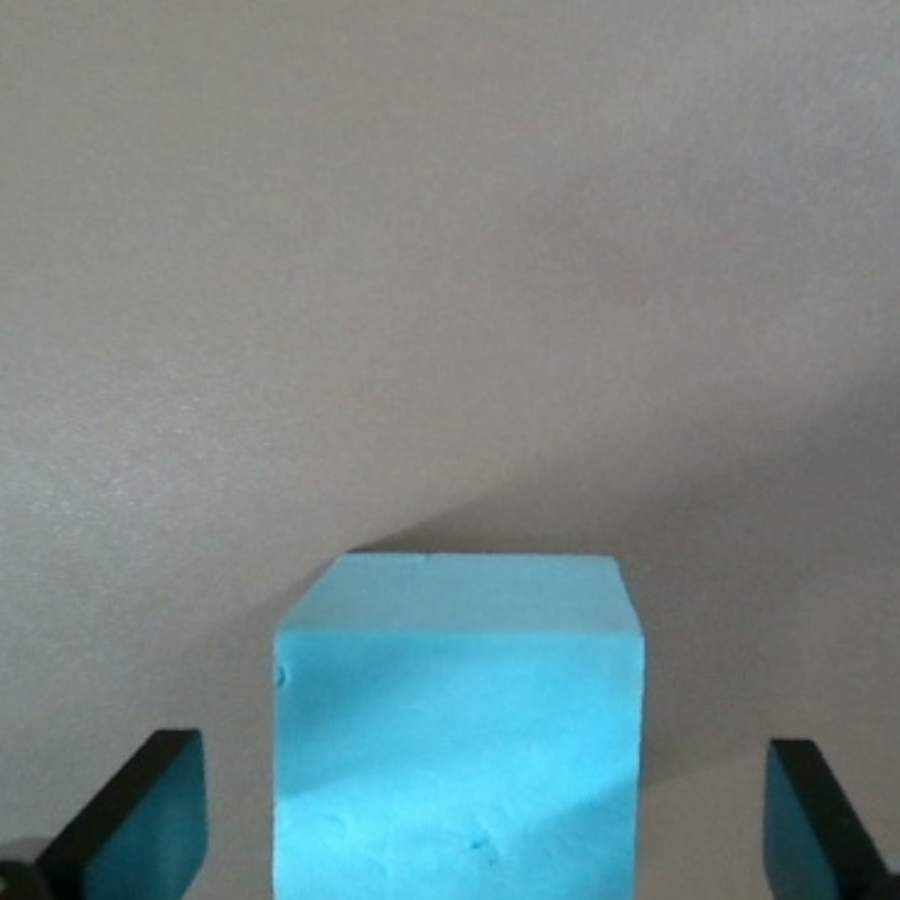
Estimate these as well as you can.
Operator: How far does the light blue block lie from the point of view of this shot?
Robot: 6.1 in
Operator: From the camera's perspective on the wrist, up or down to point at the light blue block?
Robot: up
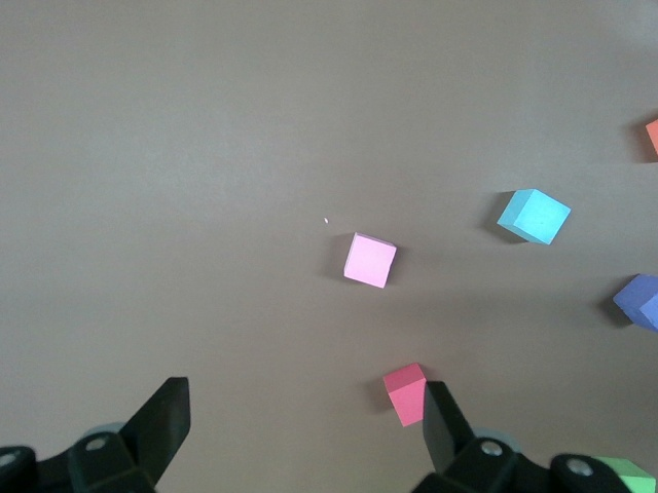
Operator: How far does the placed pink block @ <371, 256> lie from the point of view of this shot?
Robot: 22.4 in
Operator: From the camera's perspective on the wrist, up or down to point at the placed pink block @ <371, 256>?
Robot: up
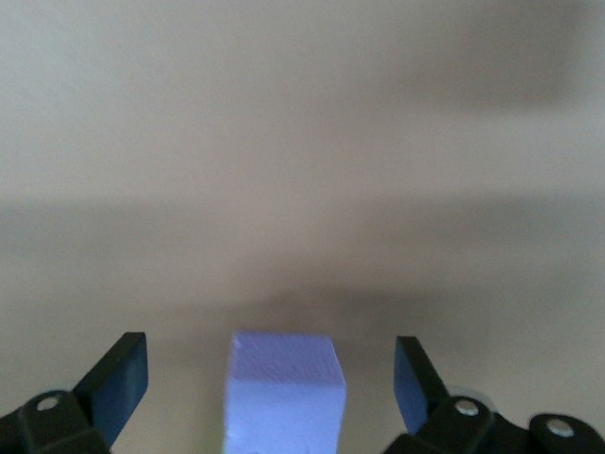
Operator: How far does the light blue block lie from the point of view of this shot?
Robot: 7.9 in
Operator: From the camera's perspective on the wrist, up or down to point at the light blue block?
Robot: down
